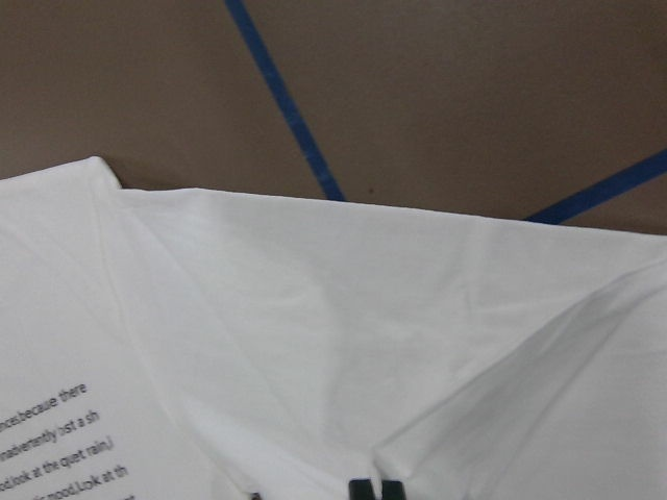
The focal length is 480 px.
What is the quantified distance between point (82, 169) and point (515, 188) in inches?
11.32

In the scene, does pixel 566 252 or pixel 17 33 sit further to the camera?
pixel 17 33

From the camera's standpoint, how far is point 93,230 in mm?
340

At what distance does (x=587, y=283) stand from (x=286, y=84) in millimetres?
198

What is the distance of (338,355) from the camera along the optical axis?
286 millimetres

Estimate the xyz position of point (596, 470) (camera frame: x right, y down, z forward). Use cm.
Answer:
(13.5, 11.4, 24.7)

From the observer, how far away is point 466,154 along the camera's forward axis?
0.256 meters

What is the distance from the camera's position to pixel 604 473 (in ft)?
0.807

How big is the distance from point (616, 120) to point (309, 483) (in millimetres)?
261

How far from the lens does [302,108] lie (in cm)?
28.3

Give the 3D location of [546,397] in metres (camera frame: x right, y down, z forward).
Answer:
(0.108, 0.076, 0.245)

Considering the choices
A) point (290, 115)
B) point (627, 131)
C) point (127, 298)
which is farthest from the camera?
point (127, 298)

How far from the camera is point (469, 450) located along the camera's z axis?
0.751ft

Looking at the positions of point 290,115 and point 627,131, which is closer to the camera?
point 627,131

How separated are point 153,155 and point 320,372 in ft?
0.588

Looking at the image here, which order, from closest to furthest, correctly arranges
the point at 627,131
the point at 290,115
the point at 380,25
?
the point at 627,131 → the point at 380,25 → the point at 290,115

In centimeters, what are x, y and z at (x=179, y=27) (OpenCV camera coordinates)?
(-9.8, -14.0, 30.5)

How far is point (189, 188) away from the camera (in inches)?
12.34

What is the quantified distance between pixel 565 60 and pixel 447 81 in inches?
2.24

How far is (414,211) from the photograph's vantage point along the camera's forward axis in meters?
0.268

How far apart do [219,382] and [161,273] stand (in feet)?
0.272

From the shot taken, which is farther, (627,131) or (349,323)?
(349,323)

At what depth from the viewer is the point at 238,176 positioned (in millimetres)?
302
